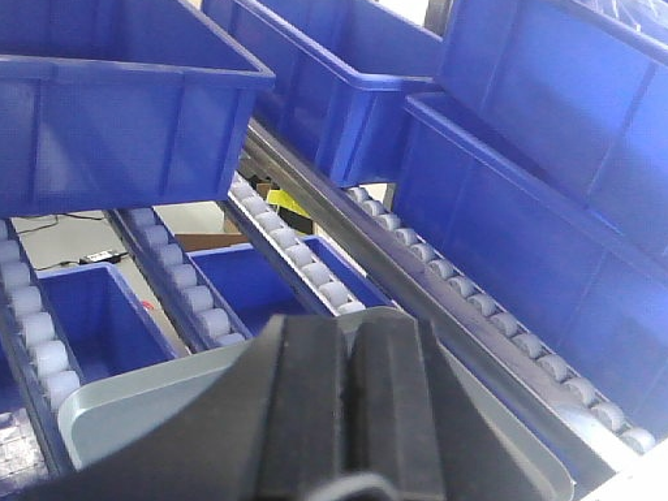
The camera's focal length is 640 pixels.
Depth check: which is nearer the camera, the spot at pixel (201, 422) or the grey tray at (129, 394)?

The spot at pixel (201, 422).

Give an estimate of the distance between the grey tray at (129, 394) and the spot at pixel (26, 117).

11.1 inches.

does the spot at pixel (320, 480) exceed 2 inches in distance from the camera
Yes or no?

Yes.

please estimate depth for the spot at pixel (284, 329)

4.3 inches.

